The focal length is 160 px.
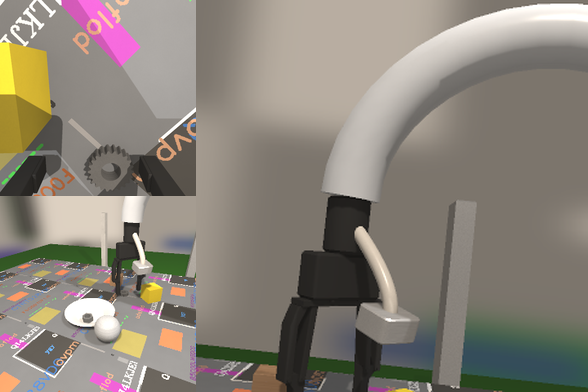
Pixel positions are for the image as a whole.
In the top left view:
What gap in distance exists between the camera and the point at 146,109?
0.12 meters

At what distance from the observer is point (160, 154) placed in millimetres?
123

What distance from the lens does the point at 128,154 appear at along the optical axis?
0.12m

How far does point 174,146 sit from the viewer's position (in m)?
0.12

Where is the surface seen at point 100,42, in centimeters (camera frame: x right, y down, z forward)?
(0.1, -3.7, 10.5)

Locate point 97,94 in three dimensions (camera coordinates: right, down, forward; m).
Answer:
(0.000, -0.003, 0.112)

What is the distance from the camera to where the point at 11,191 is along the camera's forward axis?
7.8 cm

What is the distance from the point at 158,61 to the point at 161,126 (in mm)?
48

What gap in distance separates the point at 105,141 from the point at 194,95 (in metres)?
0.07

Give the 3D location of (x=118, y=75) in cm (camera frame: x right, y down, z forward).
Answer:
(1.5, -1.6, 10.9)

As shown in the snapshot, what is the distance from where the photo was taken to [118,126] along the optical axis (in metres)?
0.12

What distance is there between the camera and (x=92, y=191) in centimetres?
12.9

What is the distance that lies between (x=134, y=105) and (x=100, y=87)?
2.9cm

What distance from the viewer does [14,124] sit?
0.220 ft

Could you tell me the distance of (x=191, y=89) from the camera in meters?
0.11

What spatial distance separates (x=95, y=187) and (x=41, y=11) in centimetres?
13.6

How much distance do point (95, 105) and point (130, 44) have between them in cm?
4.8

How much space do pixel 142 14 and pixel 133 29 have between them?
10 millimetres
